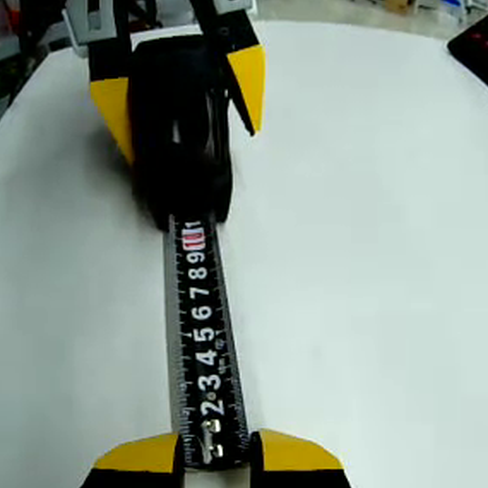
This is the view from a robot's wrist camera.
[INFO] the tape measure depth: 12 cm.
